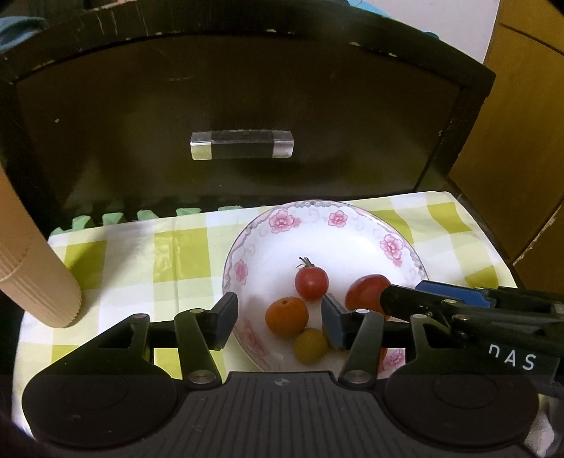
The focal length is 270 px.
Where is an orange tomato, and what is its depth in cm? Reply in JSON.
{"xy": [286, 315], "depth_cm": 18.7}
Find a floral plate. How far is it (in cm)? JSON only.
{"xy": [367, 226], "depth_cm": 26.1}
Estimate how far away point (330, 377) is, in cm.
6.1
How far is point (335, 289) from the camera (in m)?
0.236
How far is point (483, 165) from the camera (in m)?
0.623
